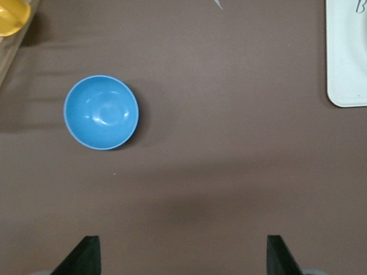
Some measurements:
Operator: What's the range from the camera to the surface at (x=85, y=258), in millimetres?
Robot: 136 mm
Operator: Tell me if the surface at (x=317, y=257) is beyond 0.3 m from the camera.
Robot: yes
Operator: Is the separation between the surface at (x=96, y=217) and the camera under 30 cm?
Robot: no
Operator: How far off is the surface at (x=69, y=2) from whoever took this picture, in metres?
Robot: 0.553 m
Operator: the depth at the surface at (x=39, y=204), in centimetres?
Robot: 59.9 cm
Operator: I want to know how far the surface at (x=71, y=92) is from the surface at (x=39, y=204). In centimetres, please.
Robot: 25.3 cm
